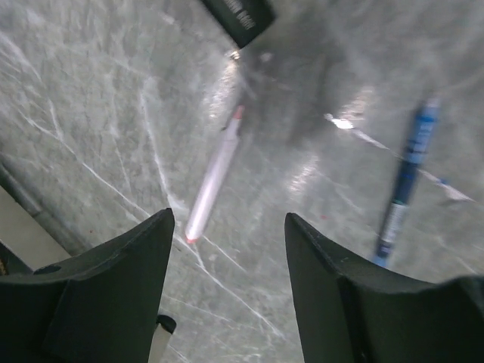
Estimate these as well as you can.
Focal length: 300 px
In the left-right direction, the white-pink stick pen is displaced from the claw by 0.8cm left.
The forward offset of the white-pink stick pen from the gripper's fingertips along the gripper's pointing direction is 5.2cm.
